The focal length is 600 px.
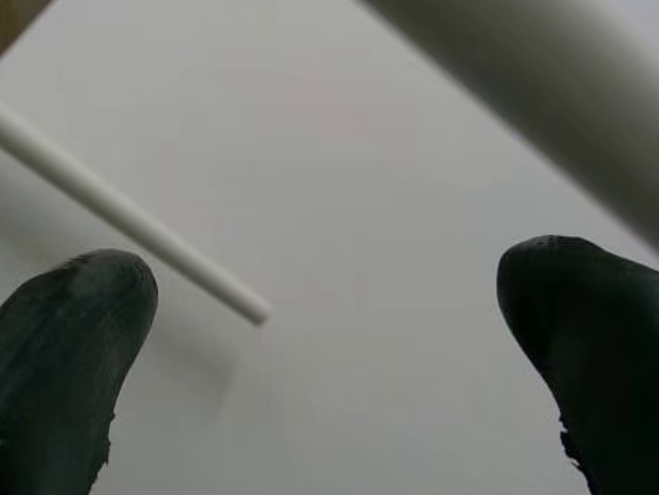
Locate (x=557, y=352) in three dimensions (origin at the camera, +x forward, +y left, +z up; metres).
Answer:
(0.090, -0.033, -0.015)

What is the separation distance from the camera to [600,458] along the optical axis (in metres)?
0.081

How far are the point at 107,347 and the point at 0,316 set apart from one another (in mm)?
14

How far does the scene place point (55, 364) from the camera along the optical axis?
6.5 centimetres

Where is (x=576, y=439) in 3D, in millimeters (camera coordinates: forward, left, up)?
(87, -34, -26)

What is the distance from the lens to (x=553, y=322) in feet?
0.296

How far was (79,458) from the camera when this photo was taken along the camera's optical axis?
0.232ft

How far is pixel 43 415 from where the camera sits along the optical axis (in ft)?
0.205

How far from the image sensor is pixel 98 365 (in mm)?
74

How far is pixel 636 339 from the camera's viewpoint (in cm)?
7.4

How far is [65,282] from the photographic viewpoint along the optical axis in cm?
7.4

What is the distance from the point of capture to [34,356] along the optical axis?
0.207ft

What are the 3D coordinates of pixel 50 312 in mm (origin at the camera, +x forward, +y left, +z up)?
(68, 33, -8)
